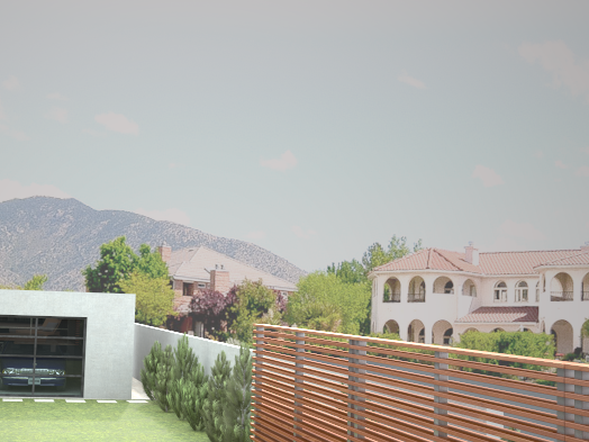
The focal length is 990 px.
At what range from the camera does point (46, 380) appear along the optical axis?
84.3ft

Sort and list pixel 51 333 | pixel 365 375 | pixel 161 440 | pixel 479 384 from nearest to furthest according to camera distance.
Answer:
1. pixel 365 375
2. pixel 161 440
3. pixel 51 333
4. pixel 479 384

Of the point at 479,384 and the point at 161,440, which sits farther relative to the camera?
the point at 479,384

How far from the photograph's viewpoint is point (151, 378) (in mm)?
25018

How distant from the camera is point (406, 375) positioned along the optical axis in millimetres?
8417

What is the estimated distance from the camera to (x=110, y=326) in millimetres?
26147

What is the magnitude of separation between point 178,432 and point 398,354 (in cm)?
1219

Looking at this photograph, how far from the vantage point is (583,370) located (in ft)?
19.8

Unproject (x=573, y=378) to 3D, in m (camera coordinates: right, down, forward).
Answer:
(1.66, 0.94, 6.20)

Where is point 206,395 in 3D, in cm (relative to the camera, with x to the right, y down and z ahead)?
(-183, 359, 2045)

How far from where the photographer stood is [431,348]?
799 centimetres

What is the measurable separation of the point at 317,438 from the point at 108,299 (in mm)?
16364

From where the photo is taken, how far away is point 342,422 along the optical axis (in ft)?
32.7

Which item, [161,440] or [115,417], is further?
[115,417]

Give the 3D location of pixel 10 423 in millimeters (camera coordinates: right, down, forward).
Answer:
(-5845, 4184, 20097)

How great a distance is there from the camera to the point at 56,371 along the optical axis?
2578cm

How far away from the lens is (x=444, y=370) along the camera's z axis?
7.80m

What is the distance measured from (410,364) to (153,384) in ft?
57.5

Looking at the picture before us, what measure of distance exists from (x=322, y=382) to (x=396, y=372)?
194 centimetres

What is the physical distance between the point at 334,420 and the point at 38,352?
675 inches

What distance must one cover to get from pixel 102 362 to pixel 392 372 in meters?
18.5

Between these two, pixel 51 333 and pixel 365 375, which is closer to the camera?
pixel 365 375

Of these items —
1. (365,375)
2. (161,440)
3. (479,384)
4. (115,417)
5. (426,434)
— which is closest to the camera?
(426,434)
